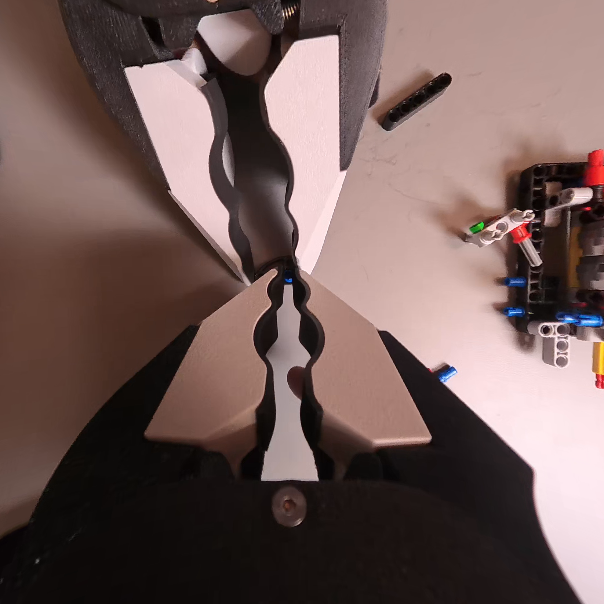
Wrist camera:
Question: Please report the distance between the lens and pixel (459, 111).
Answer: 16.5 centimeters

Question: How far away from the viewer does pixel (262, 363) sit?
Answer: 8.2 centimeters

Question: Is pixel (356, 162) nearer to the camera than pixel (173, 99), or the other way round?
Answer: pixel (173, 99)

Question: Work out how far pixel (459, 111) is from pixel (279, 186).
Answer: 10.7 centimeters

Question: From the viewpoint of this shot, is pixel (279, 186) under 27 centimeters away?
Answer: yes

